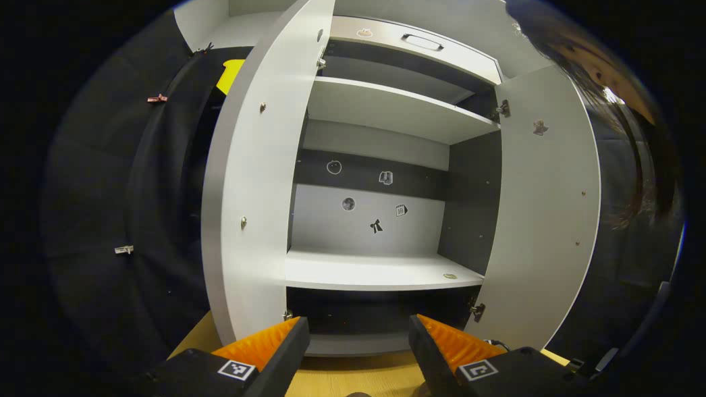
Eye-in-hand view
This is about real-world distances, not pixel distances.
pixel (266, 186)–pixel (206, 253) distance: 12 centimetres
pixel (230, 125)–pixel (383, 76) distance: 64 centimetres
pixel (503, 315)–pixel (516, 176) distance: 35 centimetres
